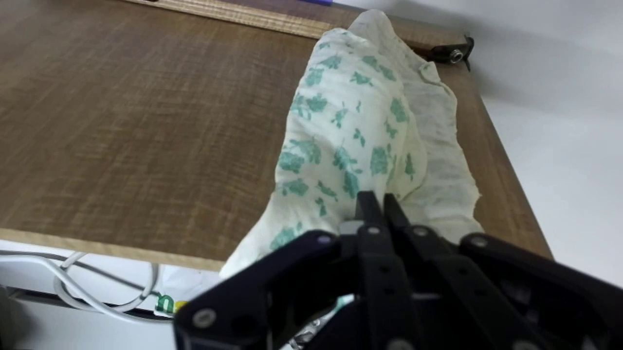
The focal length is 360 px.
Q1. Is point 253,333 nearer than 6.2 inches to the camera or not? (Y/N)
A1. Y

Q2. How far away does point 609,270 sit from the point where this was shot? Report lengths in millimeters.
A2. 479

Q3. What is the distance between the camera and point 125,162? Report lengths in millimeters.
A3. 181

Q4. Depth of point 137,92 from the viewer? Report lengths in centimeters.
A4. 22.0

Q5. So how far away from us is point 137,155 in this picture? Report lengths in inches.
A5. 7.3

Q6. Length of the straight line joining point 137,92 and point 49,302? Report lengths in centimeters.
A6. 42.4

